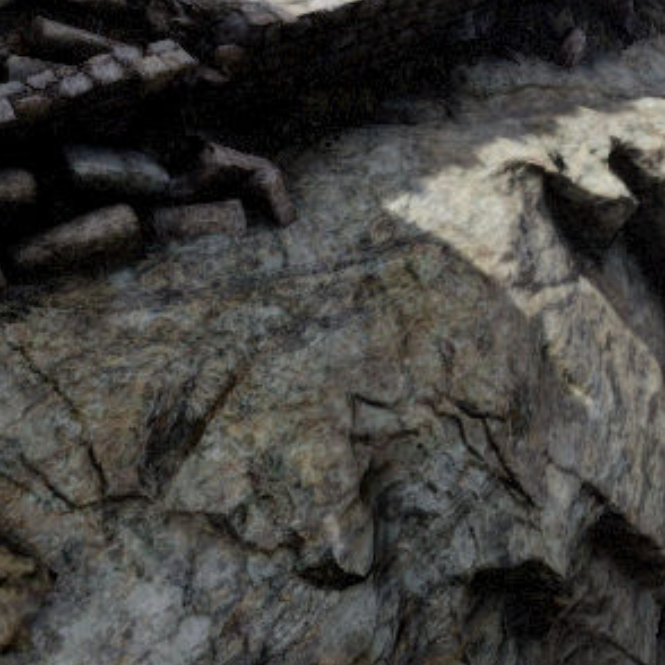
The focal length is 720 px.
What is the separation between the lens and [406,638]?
13.3 feet

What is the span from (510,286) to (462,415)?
1239mm

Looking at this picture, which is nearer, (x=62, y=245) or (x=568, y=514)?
(x=62, y=245)

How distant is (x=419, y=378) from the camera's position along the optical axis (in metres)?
4.54

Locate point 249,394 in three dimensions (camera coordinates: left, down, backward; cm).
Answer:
(47, 33, -385)

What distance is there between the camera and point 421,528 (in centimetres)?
432

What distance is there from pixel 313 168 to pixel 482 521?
2681 mm

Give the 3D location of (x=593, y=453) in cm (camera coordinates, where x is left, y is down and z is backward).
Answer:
(-169, 80, -537)

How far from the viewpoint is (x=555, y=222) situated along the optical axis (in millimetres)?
6598

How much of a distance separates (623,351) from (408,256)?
2478 millimetres

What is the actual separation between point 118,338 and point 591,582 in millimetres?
3760

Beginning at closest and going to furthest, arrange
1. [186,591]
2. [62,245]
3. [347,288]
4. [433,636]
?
[186,591]
[62,245]
[433,636]
[347,288]

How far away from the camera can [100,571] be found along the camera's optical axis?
3.06 m

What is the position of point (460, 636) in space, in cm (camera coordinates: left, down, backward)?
(-65, 168, -432)

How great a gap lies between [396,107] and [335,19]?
155cm

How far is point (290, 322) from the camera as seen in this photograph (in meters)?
4.32

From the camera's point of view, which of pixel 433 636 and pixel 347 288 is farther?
pixel 347 288

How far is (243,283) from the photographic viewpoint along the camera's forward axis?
434 centimetres

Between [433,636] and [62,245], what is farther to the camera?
[433,636]

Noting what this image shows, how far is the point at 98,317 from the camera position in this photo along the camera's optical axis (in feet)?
12.4

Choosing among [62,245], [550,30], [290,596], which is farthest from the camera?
[550,30]

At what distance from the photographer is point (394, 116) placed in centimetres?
643

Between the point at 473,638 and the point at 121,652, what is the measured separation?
7.33ft
